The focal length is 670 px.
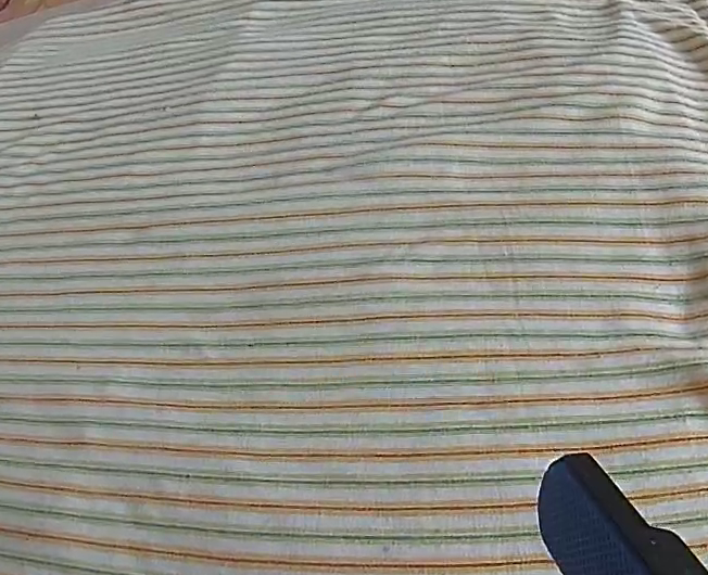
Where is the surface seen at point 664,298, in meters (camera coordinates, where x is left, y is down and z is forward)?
(-0.119, 0.005, 0.236)

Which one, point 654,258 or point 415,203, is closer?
point 654,258

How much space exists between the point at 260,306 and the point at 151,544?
98mm

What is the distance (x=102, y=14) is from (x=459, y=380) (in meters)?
0.370

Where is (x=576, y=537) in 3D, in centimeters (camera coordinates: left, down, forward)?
(-3.5, 3.8, 9.4)

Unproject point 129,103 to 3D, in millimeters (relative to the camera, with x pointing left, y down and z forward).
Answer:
(125, -104, 350)

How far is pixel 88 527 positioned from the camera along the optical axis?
200 mm

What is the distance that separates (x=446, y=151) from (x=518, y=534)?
0.561ft

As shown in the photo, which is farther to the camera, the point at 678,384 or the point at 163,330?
the point at 163,330

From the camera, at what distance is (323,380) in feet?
0.748

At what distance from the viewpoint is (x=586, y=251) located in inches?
9.93

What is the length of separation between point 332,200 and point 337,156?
2.8 centimetres

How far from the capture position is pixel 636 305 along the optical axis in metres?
0.235

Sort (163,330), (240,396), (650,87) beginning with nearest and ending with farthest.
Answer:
(240,396) < (163,330) < (650,87)

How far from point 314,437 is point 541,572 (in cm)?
8.5

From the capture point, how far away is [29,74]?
387 millimetres

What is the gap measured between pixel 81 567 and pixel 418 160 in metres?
0.214

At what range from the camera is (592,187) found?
272 millimetres

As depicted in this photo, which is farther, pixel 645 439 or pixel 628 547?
pixel 645 439

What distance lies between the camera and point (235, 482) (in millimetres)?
207

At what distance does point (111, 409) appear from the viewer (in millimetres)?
228

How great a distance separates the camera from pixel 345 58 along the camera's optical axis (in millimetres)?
350

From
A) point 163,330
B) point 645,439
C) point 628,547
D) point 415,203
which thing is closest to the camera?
point 628,547
